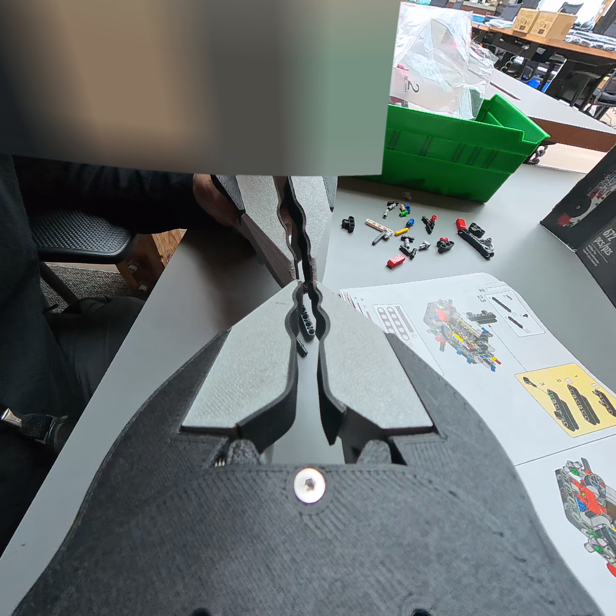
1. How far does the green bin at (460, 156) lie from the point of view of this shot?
Approximately 14.4 inches.
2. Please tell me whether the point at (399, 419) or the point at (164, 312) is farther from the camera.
The point at (164, 312).
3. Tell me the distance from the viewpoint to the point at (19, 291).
Approximately 8.4 inches.
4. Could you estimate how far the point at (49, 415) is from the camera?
Approximately 7.9 inches.
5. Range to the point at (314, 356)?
Approximately 8.4 inches.
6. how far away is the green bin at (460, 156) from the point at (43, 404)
Approximately 21.2 inches.
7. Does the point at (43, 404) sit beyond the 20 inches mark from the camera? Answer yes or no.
No.
